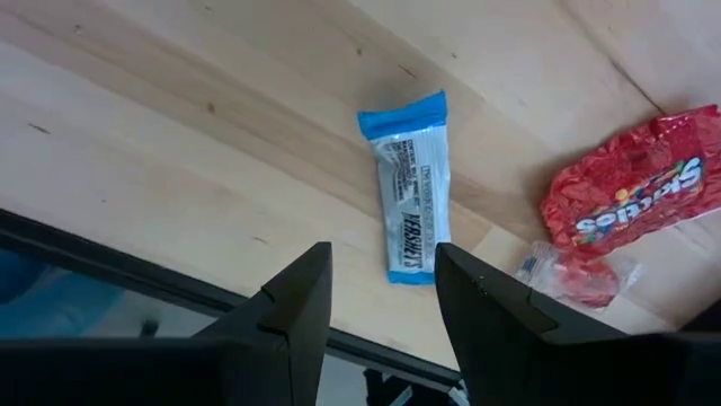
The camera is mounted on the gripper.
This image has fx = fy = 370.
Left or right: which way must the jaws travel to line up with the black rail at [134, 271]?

Left

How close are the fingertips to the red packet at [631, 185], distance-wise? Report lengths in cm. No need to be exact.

Approximately 13 centimetres

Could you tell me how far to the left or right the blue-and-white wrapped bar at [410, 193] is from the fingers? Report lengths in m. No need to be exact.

0.01 metres right

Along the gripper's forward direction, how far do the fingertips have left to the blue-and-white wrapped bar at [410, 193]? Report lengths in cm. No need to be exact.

Approximately 5 centimetres

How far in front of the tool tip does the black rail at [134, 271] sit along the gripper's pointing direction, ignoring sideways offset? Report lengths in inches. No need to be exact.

Approximately 2 inches

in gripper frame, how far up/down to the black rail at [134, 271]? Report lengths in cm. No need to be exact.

3 centimetres down

